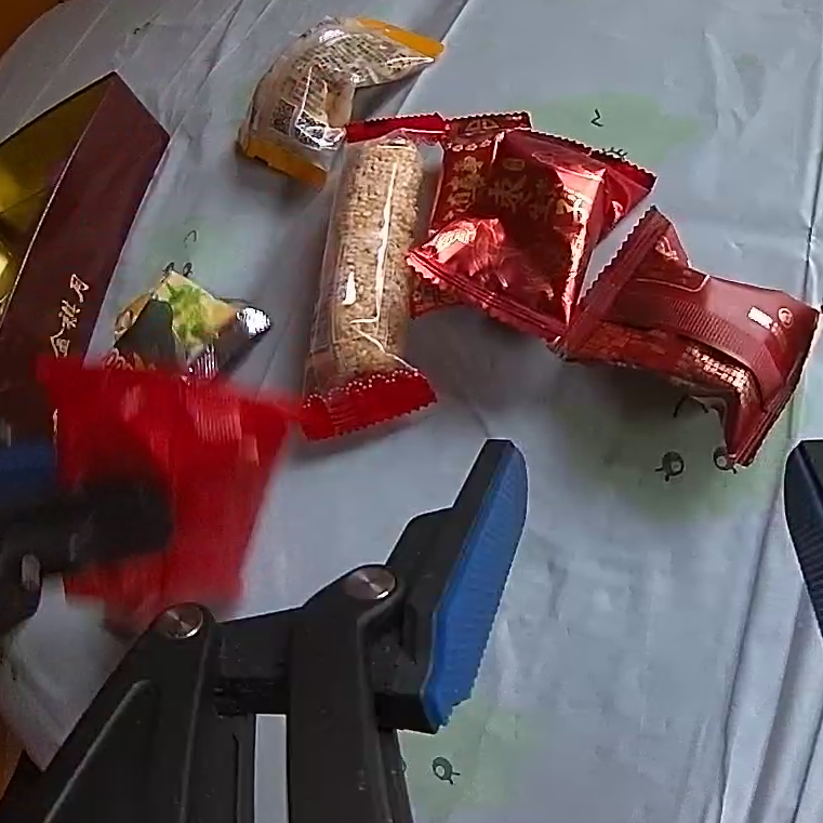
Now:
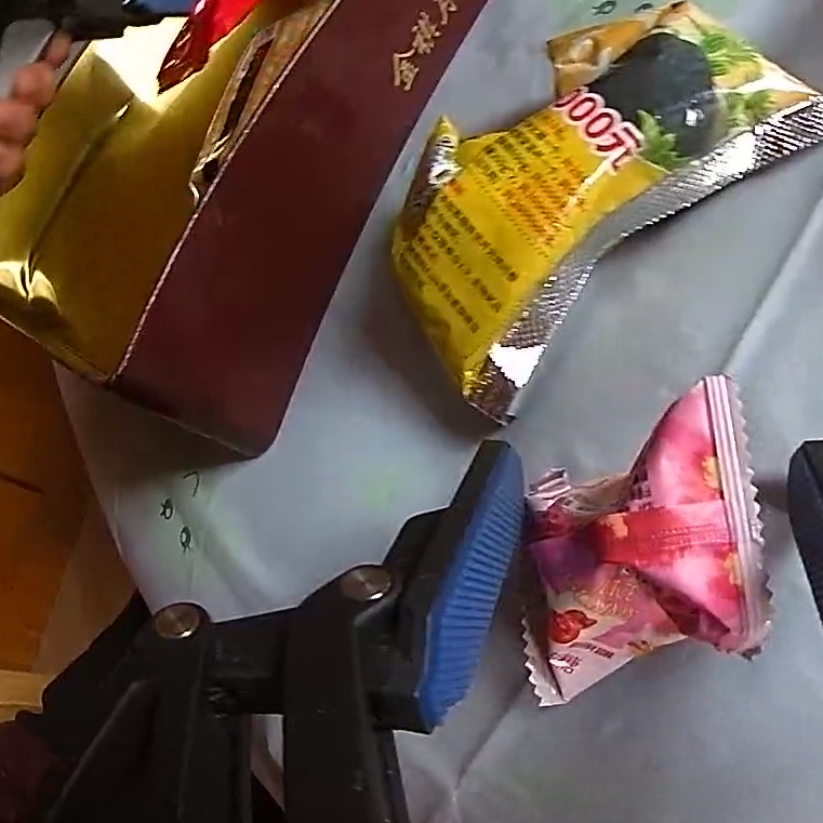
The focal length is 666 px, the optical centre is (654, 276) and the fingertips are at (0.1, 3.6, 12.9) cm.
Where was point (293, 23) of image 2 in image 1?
out of view
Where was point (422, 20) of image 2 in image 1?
[64, 305]
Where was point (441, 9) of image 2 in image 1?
[77, 291]
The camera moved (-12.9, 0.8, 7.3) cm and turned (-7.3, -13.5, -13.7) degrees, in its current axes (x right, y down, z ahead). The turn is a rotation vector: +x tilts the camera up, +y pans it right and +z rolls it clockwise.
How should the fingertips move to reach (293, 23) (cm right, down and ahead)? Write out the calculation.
Match in image 1: out of view, so can't triangulate
Depth by eye ≈ 22.9 cm
Right of the camera ≈ -14.8 cm
Down from the camera ≈ -10.4 cm
From the fingertips = (right, down, depth) − fingertips = (-14.8, -10.4, 22.9) − (0.1, 3.6, 12.9) = (-14.9, -14.0, 10.0) cm
Is that point where the fingertips would close? no
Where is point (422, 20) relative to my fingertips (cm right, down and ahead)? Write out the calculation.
Match in image 1: (64, 305)
Lens distortion: too large to triangulate
Depth by eye ≈ 19.0 cm
Right of the camera ≈ -7.3 cm
Down from the camera ≈ -8.1 cm
From the fingertips = (right, down, depth) − fingertips = (-7.3, -8.1, 19.0) − (0.1, 3.6, 12.9) = (-7.4, -11.7, 6.1) cm
Is that point where the fingertips would close? no
